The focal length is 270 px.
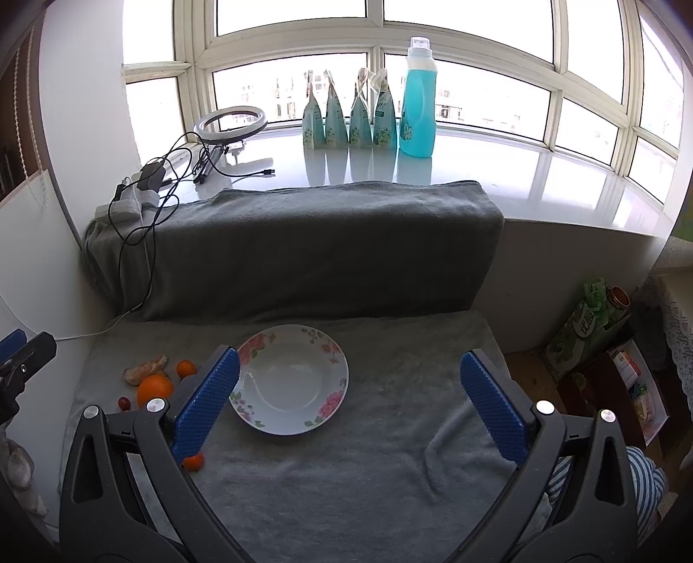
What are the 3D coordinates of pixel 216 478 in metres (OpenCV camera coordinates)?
(-0.175, 0.274, 0.244)

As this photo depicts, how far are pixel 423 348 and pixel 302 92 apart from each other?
101.7 centimetres

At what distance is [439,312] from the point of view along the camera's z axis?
0.48m

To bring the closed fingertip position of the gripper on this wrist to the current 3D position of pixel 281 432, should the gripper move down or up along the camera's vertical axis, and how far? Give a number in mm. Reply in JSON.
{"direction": "down", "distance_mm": 164}

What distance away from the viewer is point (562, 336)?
1.774 ft

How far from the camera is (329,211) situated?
365 millimetres

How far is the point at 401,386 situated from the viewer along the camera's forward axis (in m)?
0.36

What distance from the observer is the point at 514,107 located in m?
0.88

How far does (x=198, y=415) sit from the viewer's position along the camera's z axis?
0.07m

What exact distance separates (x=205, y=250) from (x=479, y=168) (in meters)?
0.61

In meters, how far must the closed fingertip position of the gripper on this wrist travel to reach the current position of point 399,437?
0.26

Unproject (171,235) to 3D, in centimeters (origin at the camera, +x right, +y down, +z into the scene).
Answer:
(-28.6, -6.2, 36.1)

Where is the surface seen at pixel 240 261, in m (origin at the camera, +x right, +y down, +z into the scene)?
(-0.171, -0.019, 0.399)

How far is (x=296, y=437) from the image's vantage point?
1.002 ft

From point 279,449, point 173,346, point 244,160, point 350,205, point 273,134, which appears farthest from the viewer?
point 273,134

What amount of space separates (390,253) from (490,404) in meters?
0.33

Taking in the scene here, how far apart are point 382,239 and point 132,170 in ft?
2.26

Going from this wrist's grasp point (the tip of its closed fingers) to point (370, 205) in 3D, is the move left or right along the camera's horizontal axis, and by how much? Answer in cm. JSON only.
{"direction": "right", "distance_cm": 3.1}

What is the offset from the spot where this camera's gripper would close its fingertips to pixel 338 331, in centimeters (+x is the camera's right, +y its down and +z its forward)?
(-1.7, 6.1, 31.3)

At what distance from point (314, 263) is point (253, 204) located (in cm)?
13.4

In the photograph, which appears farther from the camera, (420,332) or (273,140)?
(273,140)

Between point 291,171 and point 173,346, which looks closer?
point 173,346

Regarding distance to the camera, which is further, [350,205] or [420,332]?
[420,332]

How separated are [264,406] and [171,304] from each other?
0.961 feet

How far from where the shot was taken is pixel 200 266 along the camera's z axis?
0.40 metres

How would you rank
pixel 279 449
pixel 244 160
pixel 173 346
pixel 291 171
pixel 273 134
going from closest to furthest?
pixel 279 449 < pixel 173 346 < pixel 291 171 < pixel 244 160 < pixel 273 134

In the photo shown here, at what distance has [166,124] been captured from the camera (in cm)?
70.2
